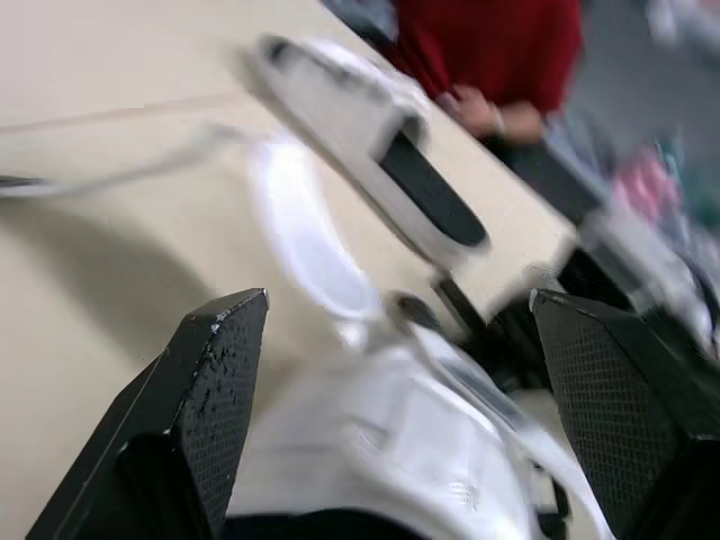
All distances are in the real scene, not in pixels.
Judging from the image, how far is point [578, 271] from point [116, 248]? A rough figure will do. About 206 millimeters, straight-line.
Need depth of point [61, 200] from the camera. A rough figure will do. Roughly 184 millimeters.
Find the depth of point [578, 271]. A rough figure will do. It's roughly 205 millimeters from the lens.
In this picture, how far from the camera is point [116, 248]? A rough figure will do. Point [116, 248] sits about 185 millimeters away.
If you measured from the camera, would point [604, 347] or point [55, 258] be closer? The nearer one is point [604, 347].
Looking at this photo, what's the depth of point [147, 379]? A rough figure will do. 64 millimeters, roughly.
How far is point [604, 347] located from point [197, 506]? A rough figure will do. Straight line: 69 millimeters.
